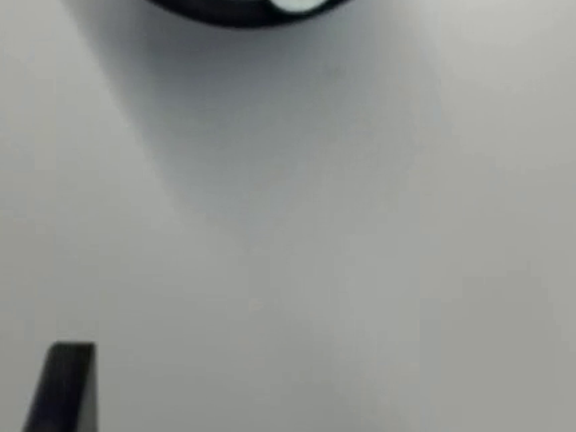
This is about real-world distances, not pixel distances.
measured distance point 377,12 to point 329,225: 77 millimeters.
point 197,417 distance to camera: 376 millimeters.
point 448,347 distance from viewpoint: 371 millimeters.
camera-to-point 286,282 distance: 369 millimeters.
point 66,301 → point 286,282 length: 85 millimeters.
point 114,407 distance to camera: 375 millimeters.
